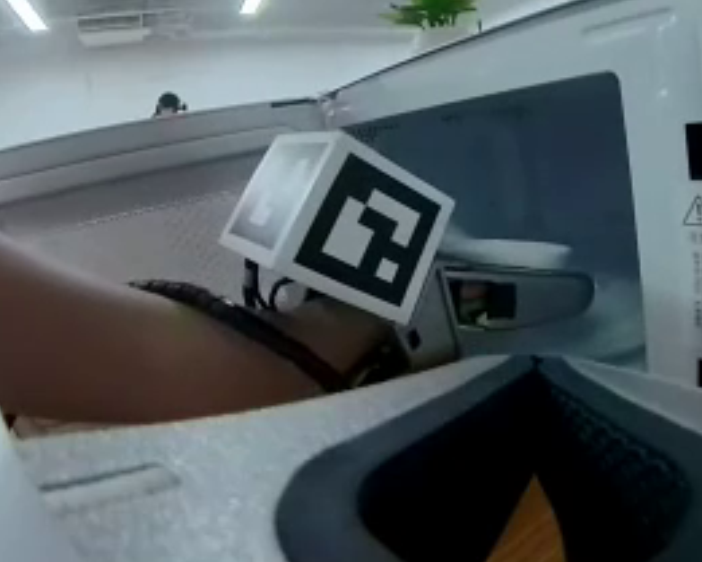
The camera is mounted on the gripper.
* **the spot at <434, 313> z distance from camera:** 7.8 in
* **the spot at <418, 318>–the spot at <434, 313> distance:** 0.3 in
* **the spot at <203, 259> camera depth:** 15.1 in
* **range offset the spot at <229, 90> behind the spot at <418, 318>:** 213.0 in
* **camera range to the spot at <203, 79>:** 218.2 in
